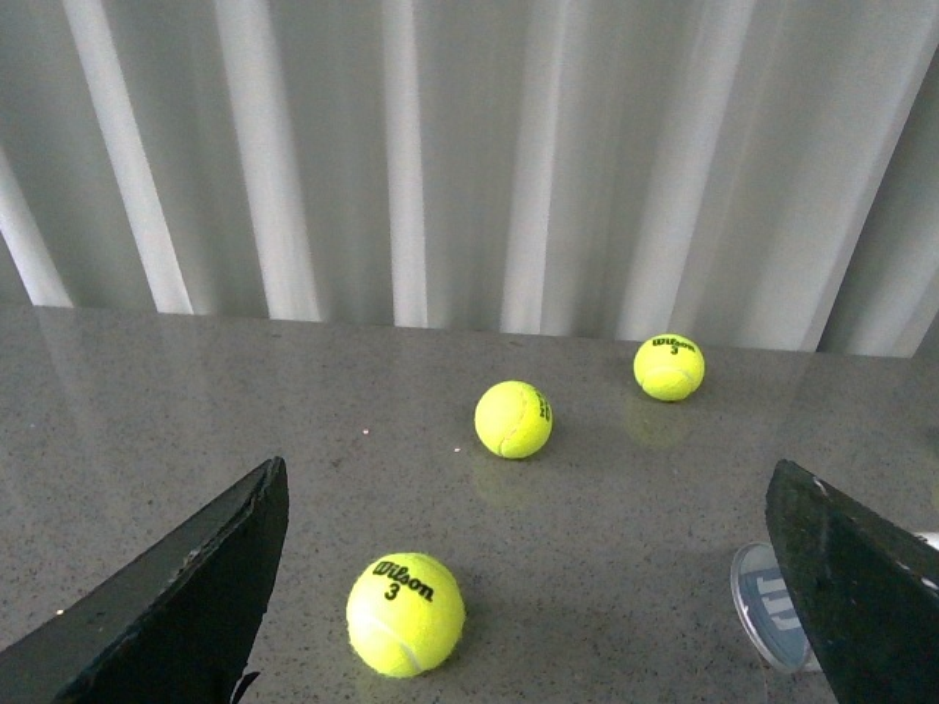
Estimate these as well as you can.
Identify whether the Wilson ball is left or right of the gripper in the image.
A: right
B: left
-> B: left
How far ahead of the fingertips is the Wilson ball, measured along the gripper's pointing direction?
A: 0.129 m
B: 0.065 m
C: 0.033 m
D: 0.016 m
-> A: 0.129 m
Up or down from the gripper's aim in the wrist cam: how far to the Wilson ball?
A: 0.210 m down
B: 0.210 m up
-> A: 0.210 m down
